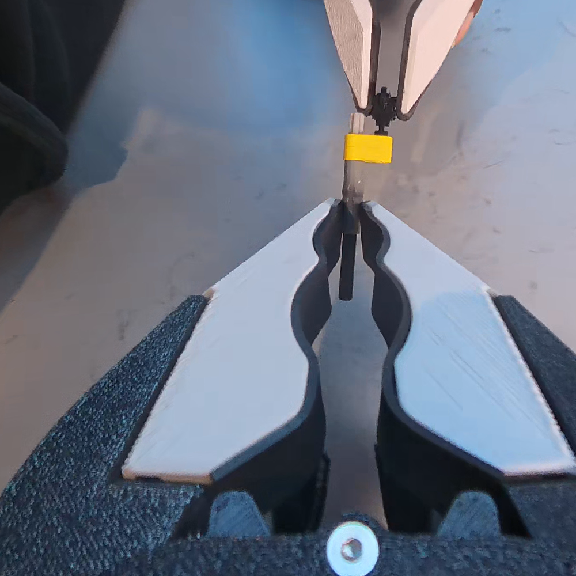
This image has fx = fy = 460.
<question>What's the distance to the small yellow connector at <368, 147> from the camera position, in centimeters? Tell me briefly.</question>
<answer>The distance from the camera to the small yellow connector at <368, 147> is 14.3 cm.</answer>
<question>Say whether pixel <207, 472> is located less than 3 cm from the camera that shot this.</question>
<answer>no</answer>
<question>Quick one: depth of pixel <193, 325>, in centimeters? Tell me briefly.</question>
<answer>Pixel <193, 325> lies at roughly 9.2 cm from the camera.</answer>
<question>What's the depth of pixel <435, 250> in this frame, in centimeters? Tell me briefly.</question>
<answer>Pixel <435, 250> is at a depth of 10.5 cm.</answer>
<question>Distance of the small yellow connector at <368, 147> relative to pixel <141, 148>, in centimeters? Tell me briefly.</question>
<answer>As the crow flies, pixel <141, 148> to the small yellow connector at <368, 147> is 12.1 cm.</answer>
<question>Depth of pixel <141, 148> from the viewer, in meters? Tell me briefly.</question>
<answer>Pixel <141, 148> is at a depth of 0.221 m.</answer>
